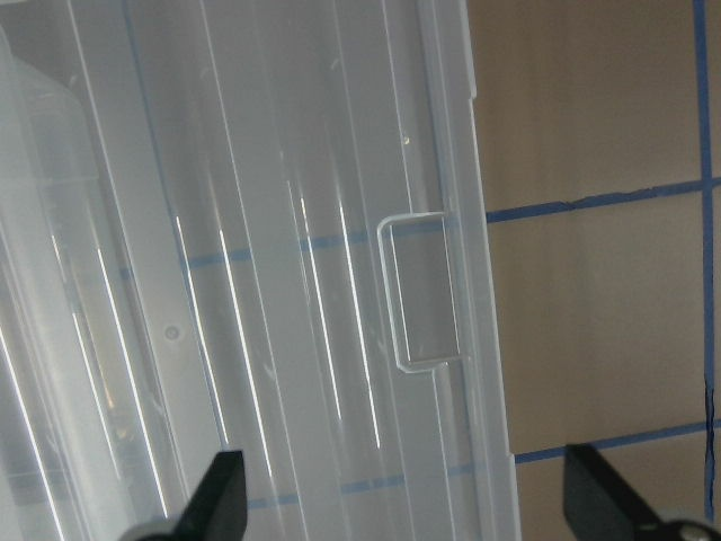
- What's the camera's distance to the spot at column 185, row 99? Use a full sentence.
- In this image, the depth of the spot at column 185, row 99 is roughly 427 millimeters.
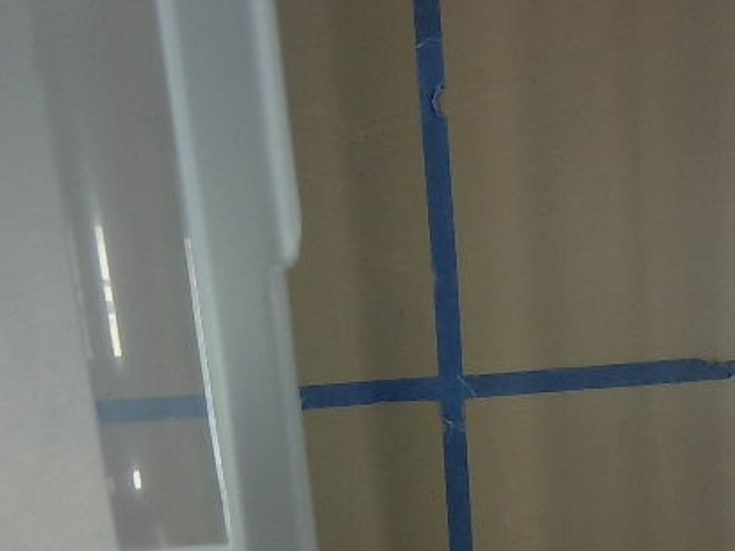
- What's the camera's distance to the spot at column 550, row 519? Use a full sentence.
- In this image, the depth of the spot at column 550, row 519 is roughly 347 millimeters.
